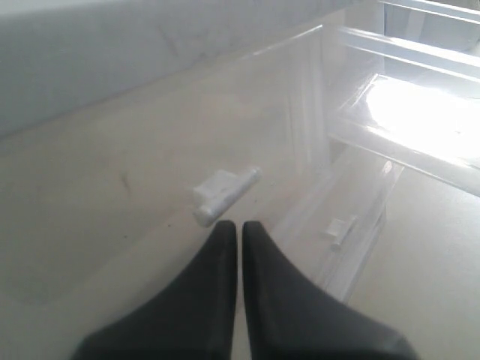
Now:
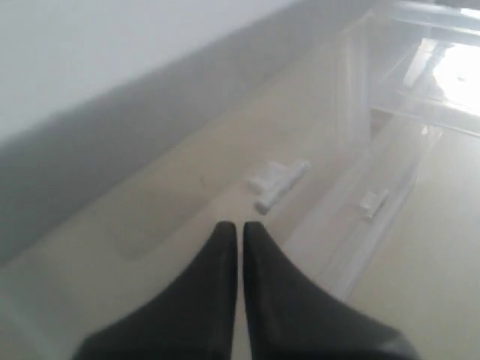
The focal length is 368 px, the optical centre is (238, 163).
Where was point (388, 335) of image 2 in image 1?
on the gripper
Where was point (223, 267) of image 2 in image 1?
on the gripper
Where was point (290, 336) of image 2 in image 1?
on the gripper
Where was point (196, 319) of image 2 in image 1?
on the gripper
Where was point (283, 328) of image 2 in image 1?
on the gripper
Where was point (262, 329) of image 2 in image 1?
on the gripper
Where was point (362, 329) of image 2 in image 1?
on the gripper
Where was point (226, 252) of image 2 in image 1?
on the gripper
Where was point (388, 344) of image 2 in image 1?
on the gripper
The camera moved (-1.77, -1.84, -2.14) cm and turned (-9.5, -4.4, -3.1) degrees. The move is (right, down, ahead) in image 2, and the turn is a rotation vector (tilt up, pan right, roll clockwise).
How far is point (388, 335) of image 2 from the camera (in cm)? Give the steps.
Same point in image 1: it moves with the camera, so can't triangulate
Estimated depth ≈ 5.3 cm
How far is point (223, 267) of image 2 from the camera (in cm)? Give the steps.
Same point in image 1: it moves with the camera, so can't triangulate
Estimated depth ≈ 8.7 cm
